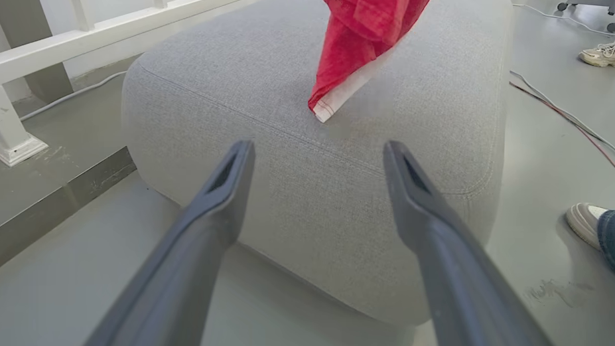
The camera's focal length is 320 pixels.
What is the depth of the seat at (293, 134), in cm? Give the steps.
Physical size ~ 53.1 cm
Edge pixels: (122, 115), (504, 159)
Apparent size = sqrt((504 - 122)**2 + (159 - 115)**2) = 385 px
Depth = focal length * physical size / apparent size = 320 * 53.1 / 385 = 44.1 cm
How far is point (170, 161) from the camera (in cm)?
46.6
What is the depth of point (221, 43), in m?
0.479
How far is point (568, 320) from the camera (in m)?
0.565
